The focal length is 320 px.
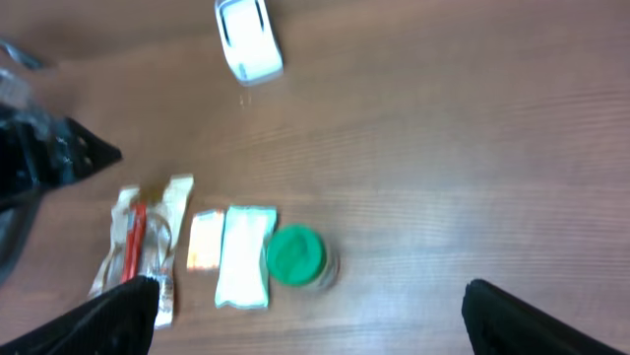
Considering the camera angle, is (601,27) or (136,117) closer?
(601,27)

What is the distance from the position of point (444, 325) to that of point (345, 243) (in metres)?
0.146

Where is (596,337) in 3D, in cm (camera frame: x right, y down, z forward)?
(27.3, 15.5, 30.5)

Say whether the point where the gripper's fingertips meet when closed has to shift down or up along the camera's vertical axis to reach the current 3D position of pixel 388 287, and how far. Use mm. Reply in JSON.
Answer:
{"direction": "down", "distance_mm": 98}

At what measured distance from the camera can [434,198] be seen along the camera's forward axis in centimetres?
40.3

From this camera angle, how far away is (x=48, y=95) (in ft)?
2.617

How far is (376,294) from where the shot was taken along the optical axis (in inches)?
15.03

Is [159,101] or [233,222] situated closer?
[233,222]

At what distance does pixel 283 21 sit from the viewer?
0.623m

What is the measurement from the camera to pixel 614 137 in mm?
366

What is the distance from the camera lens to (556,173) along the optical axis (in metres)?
0.370

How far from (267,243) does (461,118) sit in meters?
0.312

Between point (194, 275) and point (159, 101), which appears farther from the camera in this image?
point (159, 101)

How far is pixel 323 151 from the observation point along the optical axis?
0.481 metres

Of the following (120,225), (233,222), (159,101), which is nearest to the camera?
(233,222)

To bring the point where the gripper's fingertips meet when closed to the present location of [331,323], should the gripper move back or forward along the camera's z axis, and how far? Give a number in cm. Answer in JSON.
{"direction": "forward", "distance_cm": 29.0}

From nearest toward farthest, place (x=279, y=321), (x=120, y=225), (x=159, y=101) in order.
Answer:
(x=279, y=321) < (x=120, y=225) < (x=159, y=101)

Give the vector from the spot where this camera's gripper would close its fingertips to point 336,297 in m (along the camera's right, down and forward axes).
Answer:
(0.030, 0.115, 0.300)

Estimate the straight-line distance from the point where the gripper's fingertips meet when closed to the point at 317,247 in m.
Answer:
0.251

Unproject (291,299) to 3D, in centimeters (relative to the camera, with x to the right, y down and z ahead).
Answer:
(-2.6, 15.8, 41.1)

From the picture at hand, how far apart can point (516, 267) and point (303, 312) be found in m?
0.250

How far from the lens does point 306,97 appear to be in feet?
1.742

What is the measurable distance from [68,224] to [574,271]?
0.777 metres

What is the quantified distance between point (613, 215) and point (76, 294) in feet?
2.468

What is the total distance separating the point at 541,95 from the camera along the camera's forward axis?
16.21 inches

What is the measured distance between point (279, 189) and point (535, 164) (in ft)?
1.098

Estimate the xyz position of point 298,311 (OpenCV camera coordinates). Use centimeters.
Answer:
(-1.7, 17.0, 40.2)
